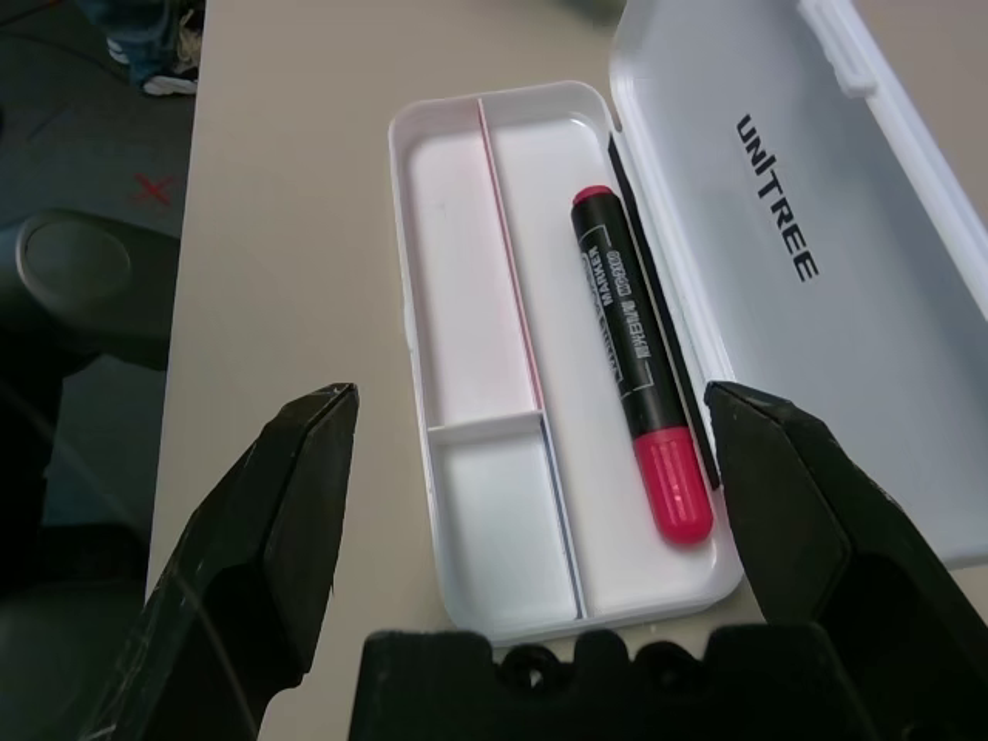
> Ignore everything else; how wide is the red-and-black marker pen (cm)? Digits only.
1.7
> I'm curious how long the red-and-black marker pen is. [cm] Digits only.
12.4
